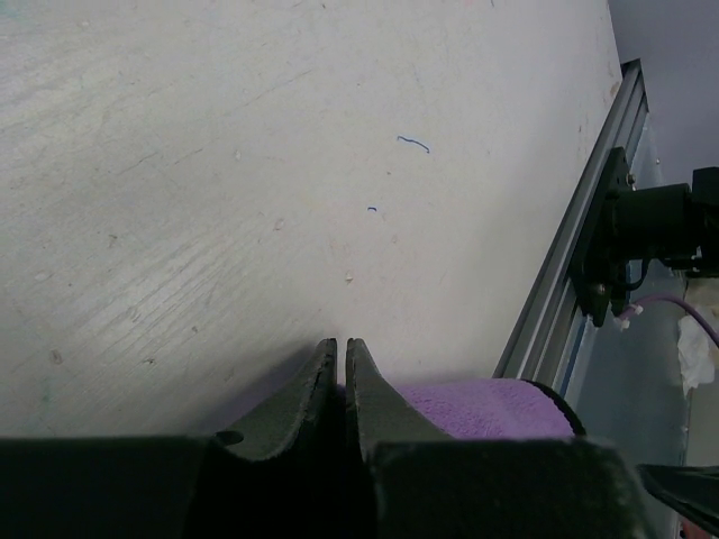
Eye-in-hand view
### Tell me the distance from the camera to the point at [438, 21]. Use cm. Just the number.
21.8

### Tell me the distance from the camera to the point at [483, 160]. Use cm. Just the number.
24.8

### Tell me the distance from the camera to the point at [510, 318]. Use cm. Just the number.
26.5

